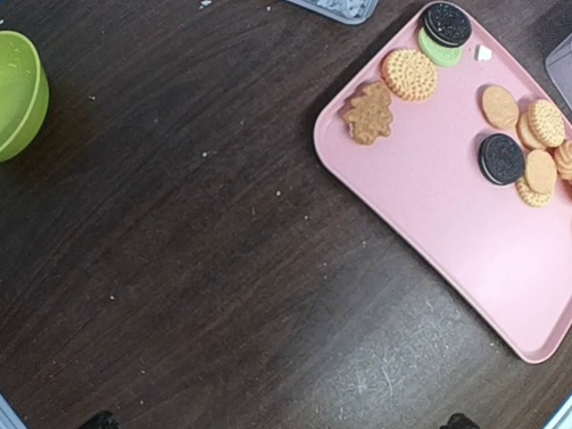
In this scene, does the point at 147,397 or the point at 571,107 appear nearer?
the point at 147,397

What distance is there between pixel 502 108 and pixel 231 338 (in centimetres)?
30.9

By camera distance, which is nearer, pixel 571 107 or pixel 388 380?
pixel 388 380

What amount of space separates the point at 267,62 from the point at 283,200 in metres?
0.116

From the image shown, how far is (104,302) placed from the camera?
10.46 inches

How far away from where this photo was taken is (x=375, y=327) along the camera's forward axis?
0.285 meters

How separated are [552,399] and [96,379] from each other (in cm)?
43.3

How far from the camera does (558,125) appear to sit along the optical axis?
0.302 metres

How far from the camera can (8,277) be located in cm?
25.8

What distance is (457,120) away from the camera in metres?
0.308

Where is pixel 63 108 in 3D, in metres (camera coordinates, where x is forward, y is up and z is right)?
(0.278, 0.092, -0.186)

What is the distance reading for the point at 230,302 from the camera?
276 millimetres

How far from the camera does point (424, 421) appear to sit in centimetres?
28.1

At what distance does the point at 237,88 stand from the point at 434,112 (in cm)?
16.7

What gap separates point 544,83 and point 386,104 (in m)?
0.205

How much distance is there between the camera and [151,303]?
270 millimetres

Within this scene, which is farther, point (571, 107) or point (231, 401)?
point (571, 107)

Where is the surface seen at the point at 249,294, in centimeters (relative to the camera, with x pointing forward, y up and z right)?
(27.8, -5.9, -2.7)

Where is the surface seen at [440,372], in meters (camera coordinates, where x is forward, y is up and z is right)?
(0.287, -0.131, 0.132)

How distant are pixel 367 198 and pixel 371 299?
3.07 inches

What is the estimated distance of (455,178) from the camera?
302 mm
